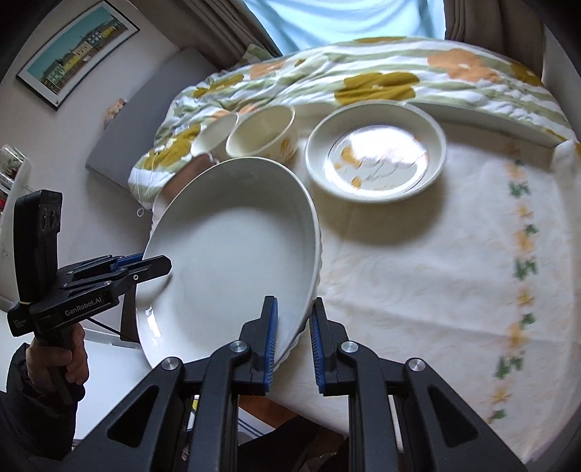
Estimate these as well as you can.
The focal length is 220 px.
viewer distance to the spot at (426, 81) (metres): 0.480
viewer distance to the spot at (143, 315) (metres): 0.157
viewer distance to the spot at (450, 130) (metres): 0.211
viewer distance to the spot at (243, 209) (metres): 0.170
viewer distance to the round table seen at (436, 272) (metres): 0.178
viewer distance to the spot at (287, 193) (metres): 0.145
